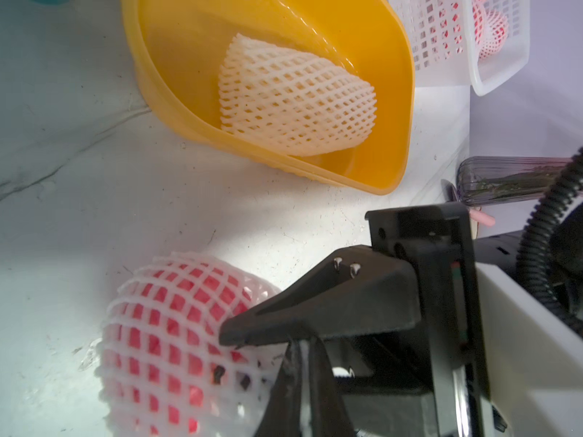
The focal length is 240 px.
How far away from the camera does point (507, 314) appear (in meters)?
0.078

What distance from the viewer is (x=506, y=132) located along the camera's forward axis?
1.768 feet

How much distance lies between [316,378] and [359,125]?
0.649ft

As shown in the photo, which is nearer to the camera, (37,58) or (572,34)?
(37,58)

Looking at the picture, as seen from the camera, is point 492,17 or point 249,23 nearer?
point 249,23

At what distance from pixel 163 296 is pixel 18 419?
0.378ft

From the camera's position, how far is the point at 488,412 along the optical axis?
0.090 m

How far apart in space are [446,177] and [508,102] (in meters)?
0.256

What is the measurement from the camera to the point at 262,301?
113 mm

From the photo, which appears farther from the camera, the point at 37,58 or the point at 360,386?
the point at 37,58

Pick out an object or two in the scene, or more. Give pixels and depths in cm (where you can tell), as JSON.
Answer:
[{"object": "netted apple", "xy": [177, 340], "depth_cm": 10.1}, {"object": "empty foam net", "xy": [293, 94]}]

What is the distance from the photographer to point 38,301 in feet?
0.472

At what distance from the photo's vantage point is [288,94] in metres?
0.175

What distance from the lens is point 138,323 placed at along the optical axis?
0.107 meters

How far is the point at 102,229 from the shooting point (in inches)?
6.22

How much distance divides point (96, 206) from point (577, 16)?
2.671 feet

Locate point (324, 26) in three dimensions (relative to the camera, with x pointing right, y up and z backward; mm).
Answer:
(34, 178, -239)

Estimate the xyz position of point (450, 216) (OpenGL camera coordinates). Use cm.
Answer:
(6.3, 0.1, -9.3)
